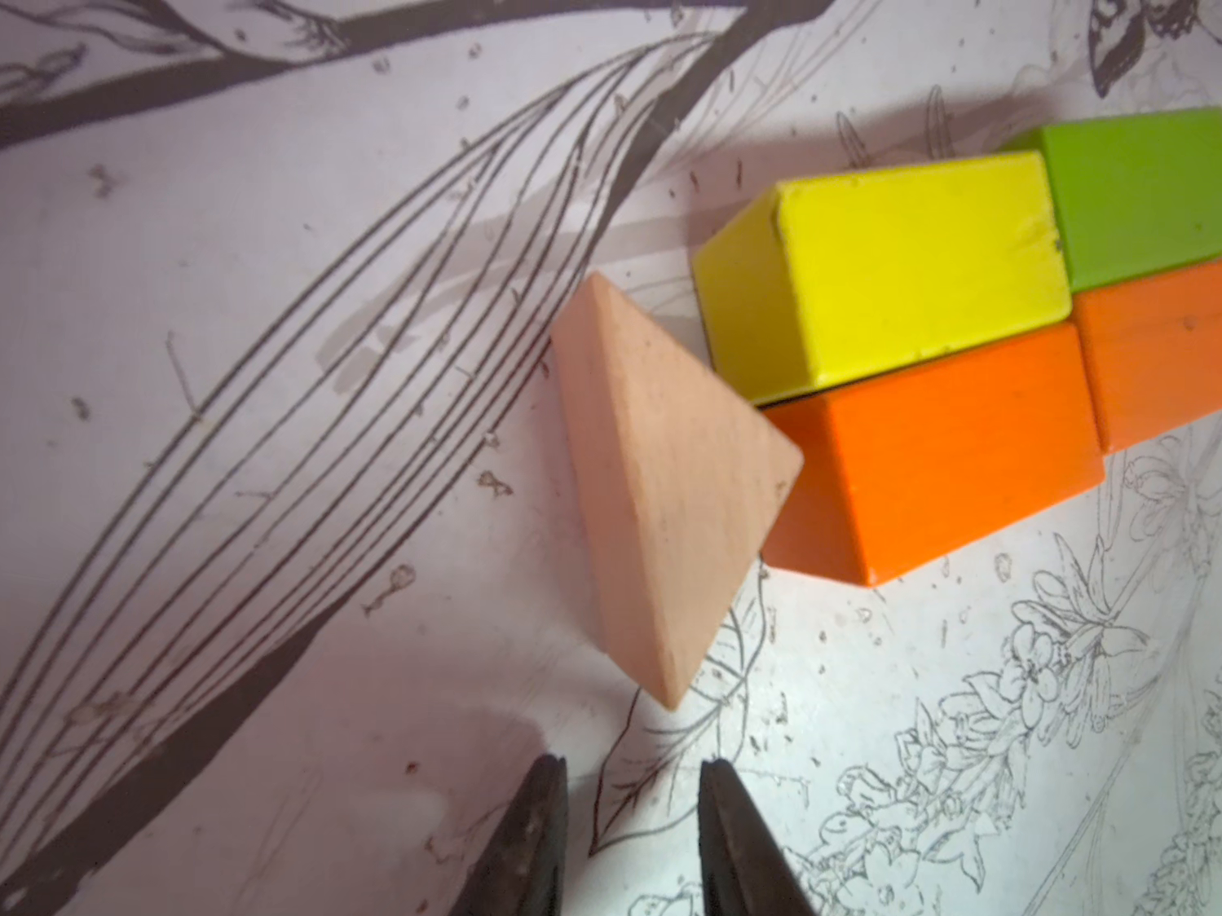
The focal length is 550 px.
Prompt: Work out how long the yellow brick @ x=866, y=273 is. In cm, please.
Response: About 6.6 centimeters.

